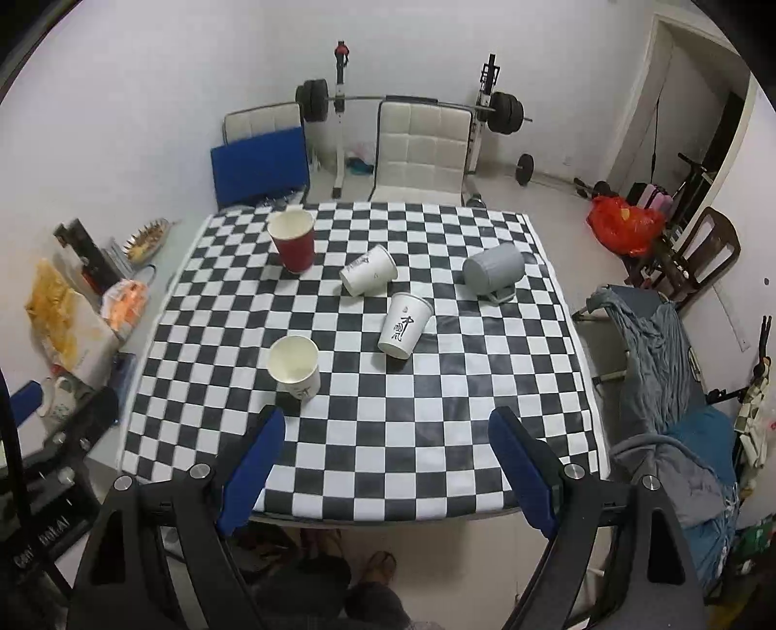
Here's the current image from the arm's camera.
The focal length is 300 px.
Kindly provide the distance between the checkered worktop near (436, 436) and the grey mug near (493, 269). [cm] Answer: 30.8
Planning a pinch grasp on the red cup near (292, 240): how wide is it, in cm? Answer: 7.6
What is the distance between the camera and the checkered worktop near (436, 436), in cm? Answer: 42.5
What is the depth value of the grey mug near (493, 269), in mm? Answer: 513
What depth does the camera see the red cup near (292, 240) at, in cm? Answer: 49.4
